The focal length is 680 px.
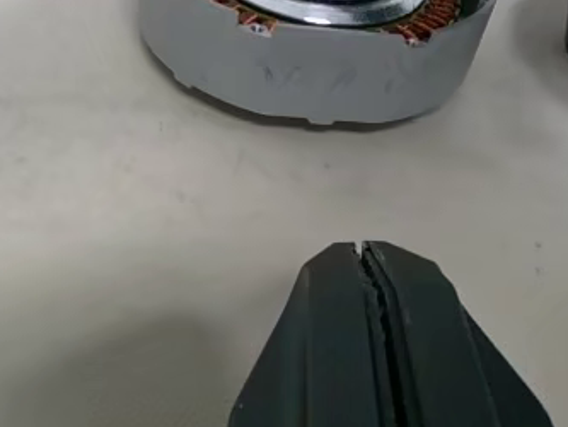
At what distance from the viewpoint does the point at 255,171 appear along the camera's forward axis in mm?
153

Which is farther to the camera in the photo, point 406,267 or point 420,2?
point 420,2

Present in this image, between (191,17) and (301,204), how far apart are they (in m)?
0.05

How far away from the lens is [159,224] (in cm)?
13.8

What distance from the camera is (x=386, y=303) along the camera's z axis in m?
0.08

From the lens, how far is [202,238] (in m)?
0.14

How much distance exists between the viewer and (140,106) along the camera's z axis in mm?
164

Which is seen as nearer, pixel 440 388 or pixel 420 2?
pixel 440 388

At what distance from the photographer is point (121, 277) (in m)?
0.13

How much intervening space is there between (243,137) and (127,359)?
0.210 ft

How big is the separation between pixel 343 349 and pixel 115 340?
0.06m

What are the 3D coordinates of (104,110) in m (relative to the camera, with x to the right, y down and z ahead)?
(-0.043, -0.025, 0.161)

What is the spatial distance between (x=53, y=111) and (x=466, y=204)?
98 mm

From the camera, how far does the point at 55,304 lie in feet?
0.40

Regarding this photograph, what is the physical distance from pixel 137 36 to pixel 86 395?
10.7 centimetres

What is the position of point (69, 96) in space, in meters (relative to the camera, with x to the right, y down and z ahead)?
(-0.052, -0.028, 0.163)

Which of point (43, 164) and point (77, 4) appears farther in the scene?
point (77, 4)

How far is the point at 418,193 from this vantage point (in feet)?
0.51

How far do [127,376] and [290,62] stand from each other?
0.07 metres

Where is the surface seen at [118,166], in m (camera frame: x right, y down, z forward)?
(-0.036, -0.010, 0.149)

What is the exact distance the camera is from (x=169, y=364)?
0.12 m

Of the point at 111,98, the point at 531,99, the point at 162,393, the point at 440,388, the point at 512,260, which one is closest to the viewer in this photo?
the point at 440,388

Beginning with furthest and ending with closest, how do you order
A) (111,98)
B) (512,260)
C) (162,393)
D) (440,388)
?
1. (111,98)
2. (512,260)
3. (162,393)
4. (440,388)
